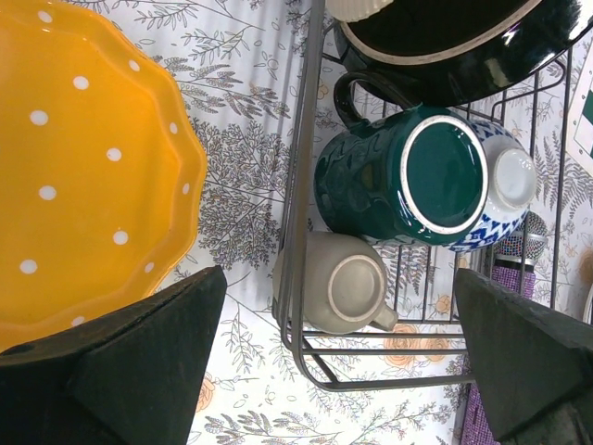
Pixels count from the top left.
### Please estimate the fingertips' distance from the yellow dotted plate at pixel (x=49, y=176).
[A] 186 millimetres [B] 293 millimetres
[A]

### Work out how far the gripper fingertips are from the teal mug.
[A] 20 millimetres [B] 94 millimetres [C] 43 millimetres
[B]

